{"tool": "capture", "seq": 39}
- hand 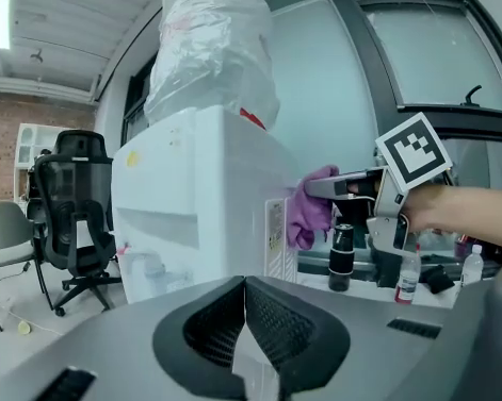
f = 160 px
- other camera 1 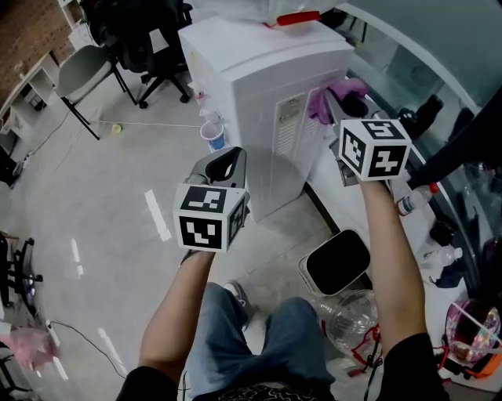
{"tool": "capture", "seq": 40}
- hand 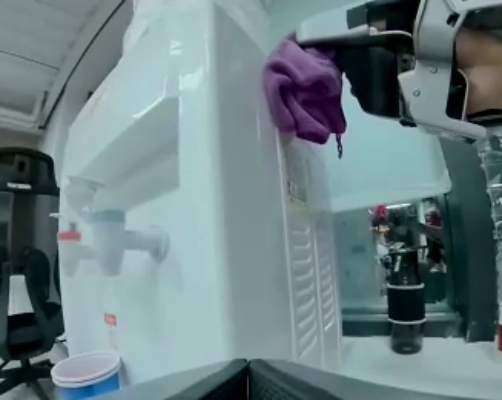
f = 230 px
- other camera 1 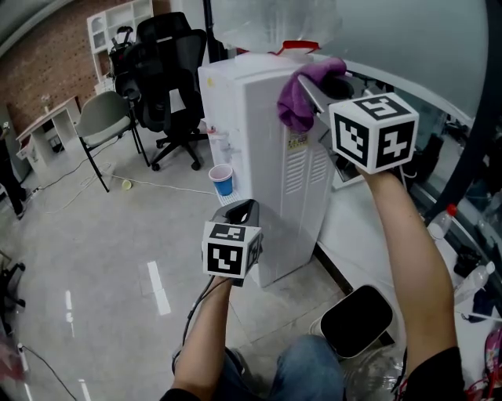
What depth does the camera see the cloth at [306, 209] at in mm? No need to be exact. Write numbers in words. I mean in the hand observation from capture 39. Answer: Two hundred forty-eight millimetres.
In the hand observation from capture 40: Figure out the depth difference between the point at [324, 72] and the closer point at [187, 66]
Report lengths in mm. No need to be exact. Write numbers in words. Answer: Forty-five millimetres.
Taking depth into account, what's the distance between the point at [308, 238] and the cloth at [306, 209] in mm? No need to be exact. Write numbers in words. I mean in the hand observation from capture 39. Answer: Fifty-nine millimetres.
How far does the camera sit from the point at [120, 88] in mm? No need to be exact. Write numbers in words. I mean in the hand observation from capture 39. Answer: One thousand five hundred eighty-two millimetres.
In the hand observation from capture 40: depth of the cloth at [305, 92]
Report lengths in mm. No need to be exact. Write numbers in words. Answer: Two hundred three millimetres.
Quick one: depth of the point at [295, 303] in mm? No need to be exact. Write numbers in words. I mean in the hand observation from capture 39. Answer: Sixty-nine millimetres.
